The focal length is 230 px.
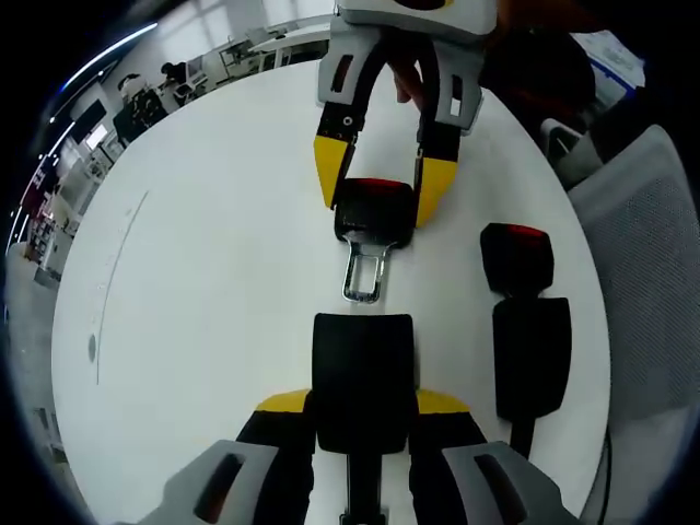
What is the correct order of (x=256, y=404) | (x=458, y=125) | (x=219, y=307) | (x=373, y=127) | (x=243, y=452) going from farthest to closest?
(x=373, y=127) → (x=219, y=307) → (x=256, y=404) → (x=458, y=125) → (x=243, y=452)

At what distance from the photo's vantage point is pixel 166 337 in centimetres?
14.5

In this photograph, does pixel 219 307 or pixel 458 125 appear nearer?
pixel 458 125

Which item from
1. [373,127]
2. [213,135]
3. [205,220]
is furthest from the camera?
[213,135]

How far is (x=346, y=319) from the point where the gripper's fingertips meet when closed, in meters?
0.041

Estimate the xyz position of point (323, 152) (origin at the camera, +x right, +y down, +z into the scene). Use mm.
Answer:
(-23, -74, 120)

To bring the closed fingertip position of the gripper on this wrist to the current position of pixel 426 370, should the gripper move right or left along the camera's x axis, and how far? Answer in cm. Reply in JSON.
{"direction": "right", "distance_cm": 3.6}

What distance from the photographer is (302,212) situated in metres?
0.177

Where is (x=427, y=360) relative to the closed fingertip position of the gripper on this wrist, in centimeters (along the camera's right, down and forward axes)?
(3.7, -0.8, 1.8)

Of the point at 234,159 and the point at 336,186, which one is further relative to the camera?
the point at 234,159

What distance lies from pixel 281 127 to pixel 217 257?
183 millimetres

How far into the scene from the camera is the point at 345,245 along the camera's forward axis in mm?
164

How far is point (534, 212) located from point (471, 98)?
132 mm

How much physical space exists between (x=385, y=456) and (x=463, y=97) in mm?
217

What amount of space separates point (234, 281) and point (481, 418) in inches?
7.90

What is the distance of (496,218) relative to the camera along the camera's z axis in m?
0.167

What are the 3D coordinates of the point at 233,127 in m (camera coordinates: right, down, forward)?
(-0.191, -0.225, 0.251)

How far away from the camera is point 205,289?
6.25 inches

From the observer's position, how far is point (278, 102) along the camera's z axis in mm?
267

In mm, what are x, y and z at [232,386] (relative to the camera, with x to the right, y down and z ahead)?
(-90, 75, 131)

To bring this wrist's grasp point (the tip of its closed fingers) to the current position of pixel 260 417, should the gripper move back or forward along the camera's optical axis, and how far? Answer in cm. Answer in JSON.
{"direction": "back", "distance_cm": 4.3}

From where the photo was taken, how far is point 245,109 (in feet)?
0.895

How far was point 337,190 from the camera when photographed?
139 millimetres

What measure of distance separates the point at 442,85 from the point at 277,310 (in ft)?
0.574

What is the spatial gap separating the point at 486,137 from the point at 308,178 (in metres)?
0.211

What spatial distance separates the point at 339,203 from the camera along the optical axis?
0.142m

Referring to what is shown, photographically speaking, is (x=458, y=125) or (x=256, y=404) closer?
(x=458, y=125)
